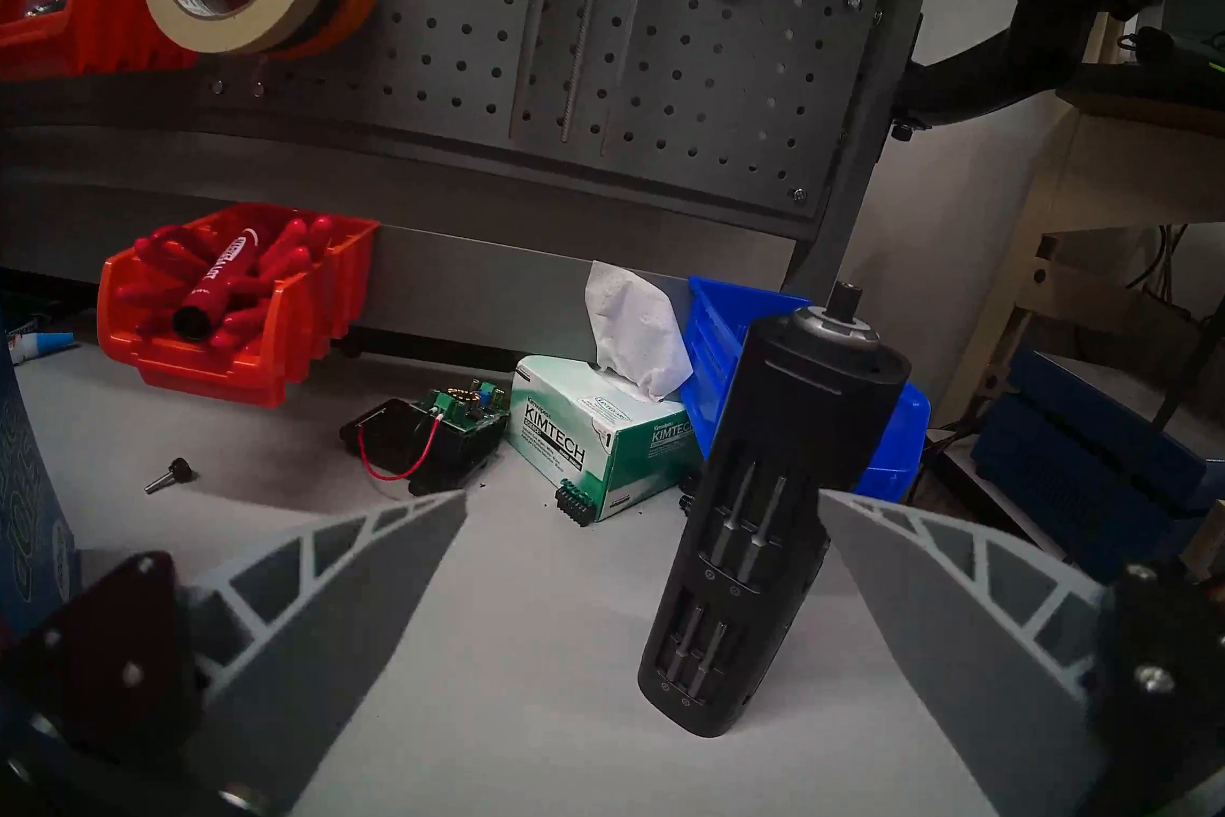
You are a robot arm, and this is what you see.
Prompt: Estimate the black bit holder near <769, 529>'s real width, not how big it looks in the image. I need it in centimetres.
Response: Somewhere near 5.4 centimetres.

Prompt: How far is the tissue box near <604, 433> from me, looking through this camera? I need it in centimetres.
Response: Depth: 34.0 centimetres.

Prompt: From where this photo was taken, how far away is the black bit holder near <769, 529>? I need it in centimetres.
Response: It's about 19.1 centimetres away.

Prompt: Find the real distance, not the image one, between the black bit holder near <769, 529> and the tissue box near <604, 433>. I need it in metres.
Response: Around 0.166 metres, point to point.

